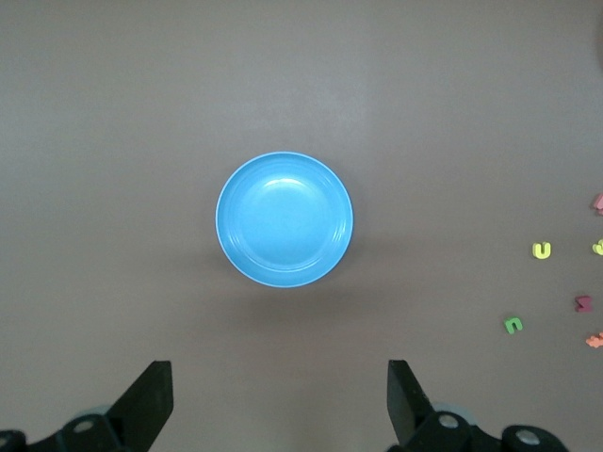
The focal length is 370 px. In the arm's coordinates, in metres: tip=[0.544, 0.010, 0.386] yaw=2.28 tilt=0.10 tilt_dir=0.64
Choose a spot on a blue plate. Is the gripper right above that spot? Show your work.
Blue plate: at (285, 219)
Where the gripper would land: (299, 224)
Offset right in the image ≈ -0.022 m
Offset up in the image ≈ 0.007 m
Image right, in the arm's axes = (cos(yaw), sin(yaw)) = (cos(2.28), sin(2.28)) = (-0.651, 0.759)
Image up, in the arm's axes = (-sin(yaw), cos(yaw)) = (-0.759, -0.651)
Move = offset right · image right + offset up · image up = -0.022 · (-0.651, 0.759) + 0.007 · (-0.759, -0.651) = (0.009, -0.021) m
Goal = tip + move = (0.544, 0.010) + (0.009, -0.021) = (0.553, -0.011) m
Distance to move = √(0.009² + (-0.021)²) = 0.023 m
Lined up (within 0.02 m)? 0.023 ≥ 0.02, so no
